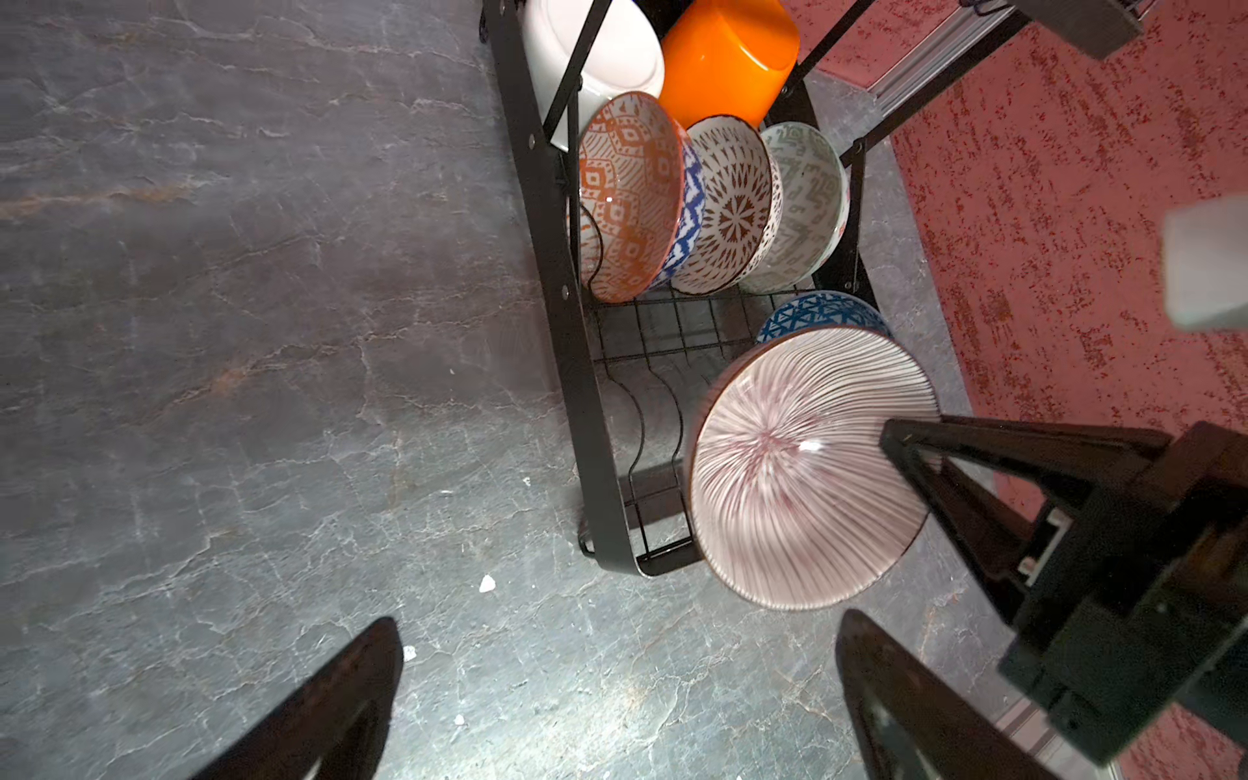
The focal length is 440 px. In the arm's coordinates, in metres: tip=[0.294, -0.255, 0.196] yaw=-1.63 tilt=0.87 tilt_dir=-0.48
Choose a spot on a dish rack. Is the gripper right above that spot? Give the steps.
Dish rack: at (643, 353)
Spot straight below the gripper: (471, 576)
Error right in the picture ≈ 0.108 m
Error up in the picture ≈ 0.142 m
Picture right, in the arm's axes = (cos(yaw), sin(yaw)) = (cos(-1.63), sin(-1.63)) = (-0.059, -0.998)
Picture up, in the arm's axes = (-sin(yaw), cos(yaw)) = (0.998, -0.059)
Move = error right * picture right + error up * picture up = 0.108 * (-0.059, -0.998) + 0.142 * (0.998, -0.059) = (0.135, -0.116) m
New position = tip + move = (0.294, -0.255) + (0.135, -0.116) = (0.429, -0.371) m
Distance to move = sqrt(0.135^2 + (-0.116)^2) = 0.178 m
Lined up (within 0.02 m)? 0.178 >= 0.02, so no
